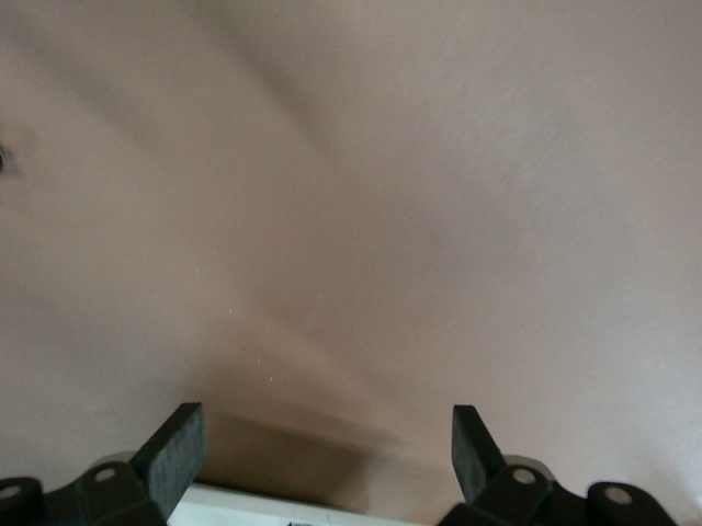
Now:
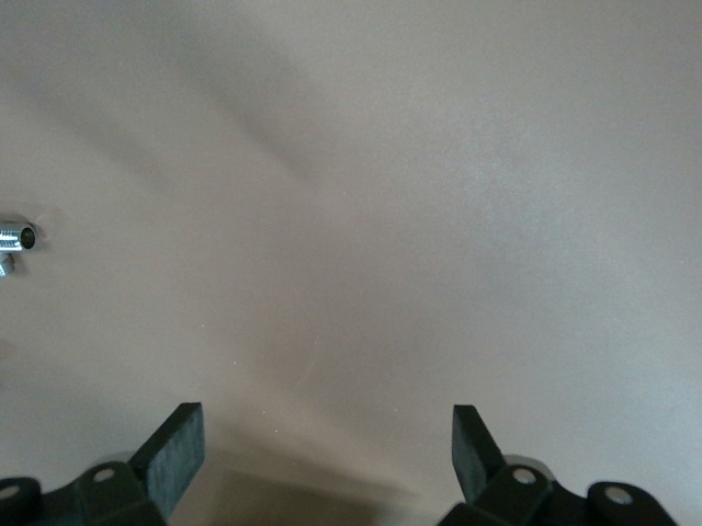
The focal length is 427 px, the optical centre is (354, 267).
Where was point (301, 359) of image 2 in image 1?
[301, 312]
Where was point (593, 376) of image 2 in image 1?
[604, 348]
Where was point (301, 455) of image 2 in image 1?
[295, 402]
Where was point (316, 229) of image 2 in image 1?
[329, 175]
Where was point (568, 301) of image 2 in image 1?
[595, 273]
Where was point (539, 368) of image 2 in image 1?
[550, 337]
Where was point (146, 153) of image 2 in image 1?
[132, 69]
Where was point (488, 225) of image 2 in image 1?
[524, 184]
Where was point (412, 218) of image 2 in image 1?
[440, 170]
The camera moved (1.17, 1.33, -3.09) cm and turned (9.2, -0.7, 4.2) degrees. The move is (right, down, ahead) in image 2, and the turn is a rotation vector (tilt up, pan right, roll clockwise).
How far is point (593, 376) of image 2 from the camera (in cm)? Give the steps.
In image 1: (604, 348)
Lens distortion: small
Without the rotation = (604, 348) rotated by (-9.2, 0.7, -4.2) degrees = (630, 403)
Parallax in x = 630 − 593 = 37 px
Pixels from centre = 630 − 354 = 276 px
Depth = (focal length × move right − pixels from centre × move ahead) ÷ parallax = (427 × 1.17 − 276 × (-3.09)) ÷ 37 = (499.59 − (-852.84)) ÷ 37 = 1352.43 ÷ 37 = 36.6 cm
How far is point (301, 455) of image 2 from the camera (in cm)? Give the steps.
In image 1: (295, 402)
Lens distortion: small
Without the rotation = (295, 402) rotated by (-9.2, 0.7, -4.2) degrees = (310, 486)
Parallax in y = 486 − 455 = 31 px
Pixels from centre = 486 − 267 = 219 px
Depth = (focal length × move down − pixels from centre × move ahead) ÷ parallax = (427 × 1.33 − 219 × (-3.09)) ÷ 31 = (567.91 − (-676.71)) ÷ 31 = 1244.62 ÷ 31 = 40.1 cm
